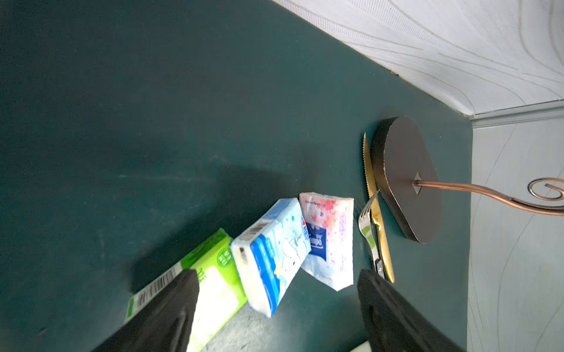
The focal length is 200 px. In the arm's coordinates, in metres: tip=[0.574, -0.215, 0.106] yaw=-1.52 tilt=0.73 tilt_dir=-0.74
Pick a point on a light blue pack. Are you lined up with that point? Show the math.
Light blue pack: pixel (271, 253)
Where the gripper would land if lowered straight down: (247, 255)
Error right in the image ≈ 0.019 m
Error up in the image ≈ -0.002 m
Image right, in the arm's axes = (cos(yaw), sin(yaw)) = (cos(-1.52), sin(-1.52)) = (0.051, -0.999)
Image up, in the arm's axes = (-sin(yaw), cos(yaw)) = (0.999, 0.051)
Move = error right * image right + error up * image up = 0.019 * (0.051, -0.999) + (-0.002) * (0.999, 0.051) = (-0.001, -0.019) m
Goal = tip + move = (0.574, -0.215) + (-0.001, -0.019) = (0.573, -0.234) m
Length of the move = sqrt((-0.001)^2 + (-0.019)^2) = 0.019 m
Lined up (within 0.02 m)? 0.019 < 0.02, so yes
